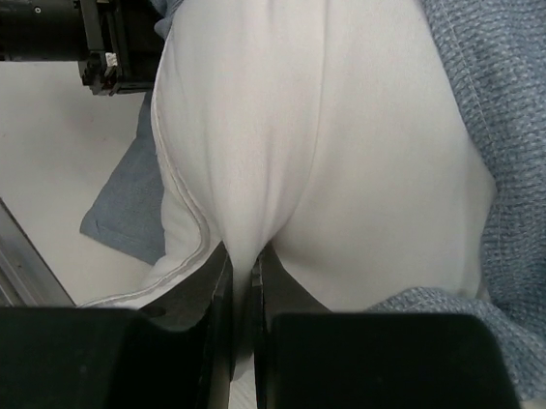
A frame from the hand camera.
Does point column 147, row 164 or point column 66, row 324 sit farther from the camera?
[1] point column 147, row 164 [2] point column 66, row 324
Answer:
1
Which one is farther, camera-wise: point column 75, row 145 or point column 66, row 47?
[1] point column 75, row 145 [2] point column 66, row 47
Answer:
1
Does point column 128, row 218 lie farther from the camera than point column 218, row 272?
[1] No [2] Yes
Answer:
2
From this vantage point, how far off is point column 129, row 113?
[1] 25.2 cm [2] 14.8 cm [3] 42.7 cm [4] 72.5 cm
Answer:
3
